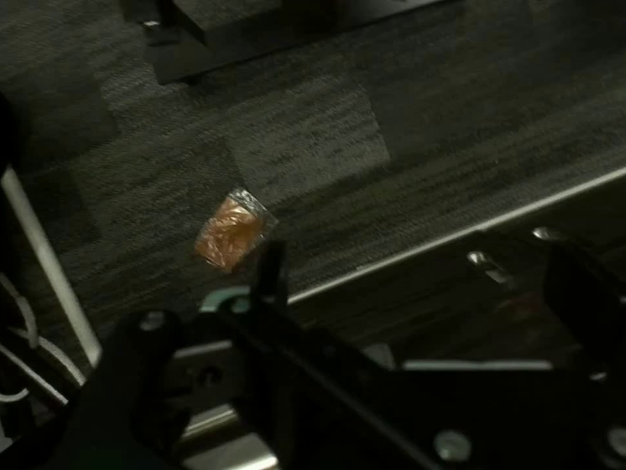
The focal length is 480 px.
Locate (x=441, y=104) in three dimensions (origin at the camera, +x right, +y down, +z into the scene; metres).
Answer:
(0.276, -0.280, 1.018)

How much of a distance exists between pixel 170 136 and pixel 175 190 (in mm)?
114

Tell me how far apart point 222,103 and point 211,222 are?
0.257 metres

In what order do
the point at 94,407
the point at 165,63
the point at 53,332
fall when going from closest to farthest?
the point at 94,407, the point at 165,63, the point at 53,332

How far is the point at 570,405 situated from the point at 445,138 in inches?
39.66

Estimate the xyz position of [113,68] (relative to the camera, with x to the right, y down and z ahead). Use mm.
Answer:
(-411, -344, 1007)

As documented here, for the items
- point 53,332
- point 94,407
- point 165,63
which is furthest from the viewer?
point 53,332

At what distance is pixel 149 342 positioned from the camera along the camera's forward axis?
10.1cm

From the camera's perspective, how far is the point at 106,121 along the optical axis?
3.384ft

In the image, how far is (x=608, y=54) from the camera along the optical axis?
1006 millimetres

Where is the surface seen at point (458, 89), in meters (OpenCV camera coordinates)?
(0.312, -0.312, 1.012)

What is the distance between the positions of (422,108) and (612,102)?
421 millimetres

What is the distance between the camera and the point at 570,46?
3.279 ft

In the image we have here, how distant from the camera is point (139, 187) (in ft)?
3.469

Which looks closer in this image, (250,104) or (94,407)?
(94,407)

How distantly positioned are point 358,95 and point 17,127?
723 mm

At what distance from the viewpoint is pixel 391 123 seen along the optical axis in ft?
3.363

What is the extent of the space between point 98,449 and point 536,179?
3.669 feet

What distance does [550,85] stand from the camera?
3.324 ft

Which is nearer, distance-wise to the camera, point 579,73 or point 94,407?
point 94,407

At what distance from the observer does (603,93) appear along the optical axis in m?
1.019

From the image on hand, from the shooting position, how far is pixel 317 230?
1070 millimetres

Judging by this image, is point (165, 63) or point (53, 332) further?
point (53, 332)
